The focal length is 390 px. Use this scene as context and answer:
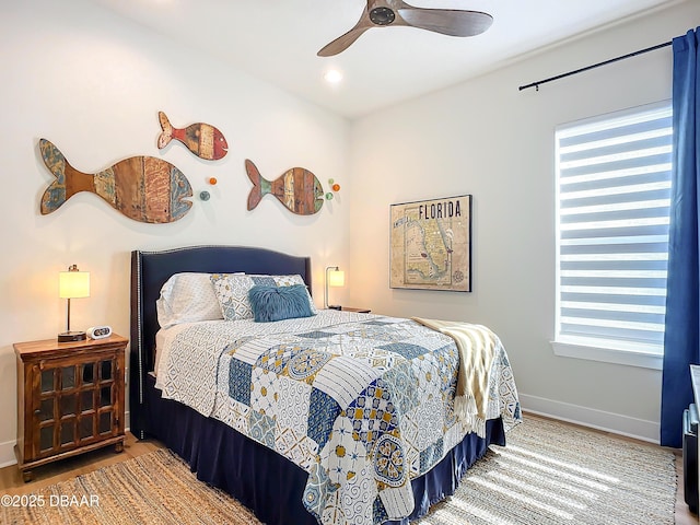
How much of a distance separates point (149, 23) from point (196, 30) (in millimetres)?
345

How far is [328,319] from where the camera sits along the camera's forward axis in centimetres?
294

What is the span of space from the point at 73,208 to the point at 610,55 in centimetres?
409

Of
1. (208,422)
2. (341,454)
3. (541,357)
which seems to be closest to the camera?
(341,454)

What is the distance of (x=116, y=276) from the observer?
9.47ft

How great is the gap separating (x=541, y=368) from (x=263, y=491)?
2498mm

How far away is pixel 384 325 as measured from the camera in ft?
8.50

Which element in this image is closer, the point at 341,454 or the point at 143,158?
the point at 341,454

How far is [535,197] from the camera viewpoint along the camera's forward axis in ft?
10.9

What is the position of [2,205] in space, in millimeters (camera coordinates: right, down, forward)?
(-2142, -354, 2396)

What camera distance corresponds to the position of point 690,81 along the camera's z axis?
2.55 m

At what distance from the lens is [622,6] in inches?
106

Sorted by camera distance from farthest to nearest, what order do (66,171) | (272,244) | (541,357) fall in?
(272,244) > (541,357) > (66,171)

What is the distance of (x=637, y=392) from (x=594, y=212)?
1.36m

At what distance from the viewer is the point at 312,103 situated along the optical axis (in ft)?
14.3

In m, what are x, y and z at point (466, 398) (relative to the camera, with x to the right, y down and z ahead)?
(0.63, 0.74, 2.10)

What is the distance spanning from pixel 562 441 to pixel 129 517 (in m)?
2.70

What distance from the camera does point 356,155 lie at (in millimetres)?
4789

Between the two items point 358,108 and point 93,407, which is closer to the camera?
point 93,407

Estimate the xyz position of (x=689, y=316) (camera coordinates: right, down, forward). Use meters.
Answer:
(2.20, 0.35, 2.51)

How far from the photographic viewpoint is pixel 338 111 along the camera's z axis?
4605mm

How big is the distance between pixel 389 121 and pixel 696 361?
3.45m
